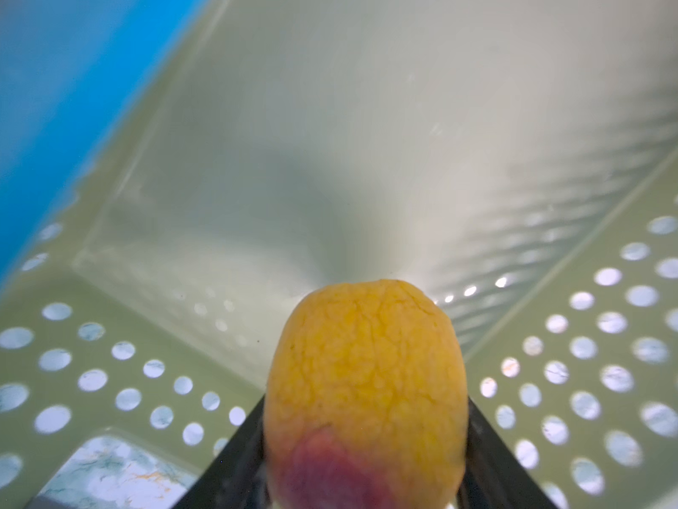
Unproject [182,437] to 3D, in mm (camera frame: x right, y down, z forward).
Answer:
(-67, 73, 132)

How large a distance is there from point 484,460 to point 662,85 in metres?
0.16

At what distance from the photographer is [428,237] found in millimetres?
134

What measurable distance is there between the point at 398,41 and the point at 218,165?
88 mm

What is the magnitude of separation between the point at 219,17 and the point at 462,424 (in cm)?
15.0

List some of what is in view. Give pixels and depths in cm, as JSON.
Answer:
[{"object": "yellow-orange peach", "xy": [365, 387], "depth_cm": 7.2}]

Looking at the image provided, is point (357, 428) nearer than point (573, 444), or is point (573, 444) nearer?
point (357, 428)

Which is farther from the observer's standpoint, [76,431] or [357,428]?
[76,431]

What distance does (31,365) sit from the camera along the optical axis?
118 mm

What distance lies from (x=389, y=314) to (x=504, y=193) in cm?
8.7

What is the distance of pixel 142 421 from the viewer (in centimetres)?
12.7

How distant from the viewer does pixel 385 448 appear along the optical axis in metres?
0.07

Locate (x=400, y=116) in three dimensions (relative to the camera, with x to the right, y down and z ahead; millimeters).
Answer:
(26, -54, 115)

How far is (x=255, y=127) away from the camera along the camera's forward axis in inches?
4.72

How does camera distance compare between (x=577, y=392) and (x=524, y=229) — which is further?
(x=524, y=229)

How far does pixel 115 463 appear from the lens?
0.629 ft

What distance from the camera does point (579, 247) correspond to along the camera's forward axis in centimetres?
13.1

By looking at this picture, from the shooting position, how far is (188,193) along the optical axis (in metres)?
0.13
